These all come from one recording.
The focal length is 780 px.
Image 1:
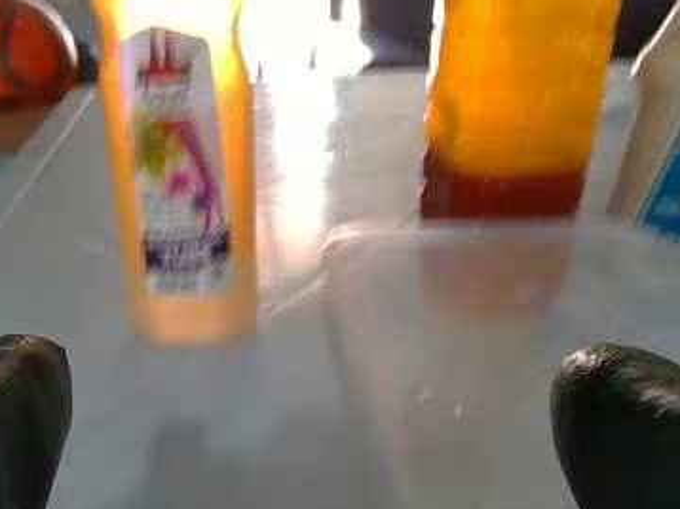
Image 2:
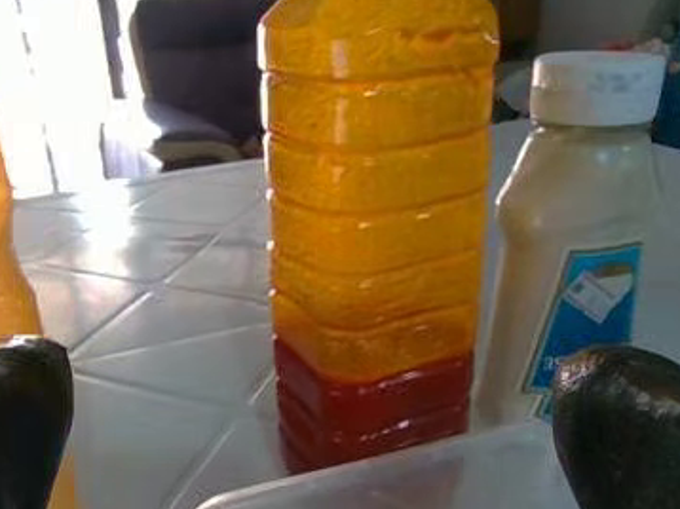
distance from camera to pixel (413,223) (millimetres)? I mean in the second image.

226 millimeters

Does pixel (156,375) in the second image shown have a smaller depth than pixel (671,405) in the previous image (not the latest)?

no

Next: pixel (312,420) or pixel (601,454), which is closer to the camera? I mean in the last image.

pixel (601,454)

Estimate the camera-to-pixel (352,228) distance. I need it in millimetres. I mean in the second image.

222 millimeters

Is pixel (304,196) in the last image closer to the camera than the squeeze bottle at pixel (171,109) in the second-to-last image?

yes

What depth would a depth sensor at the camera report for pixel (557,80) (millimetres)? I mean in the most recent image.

264 millimeters

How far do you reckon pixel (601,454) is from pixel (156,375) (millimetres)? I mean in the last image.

300 millimeters

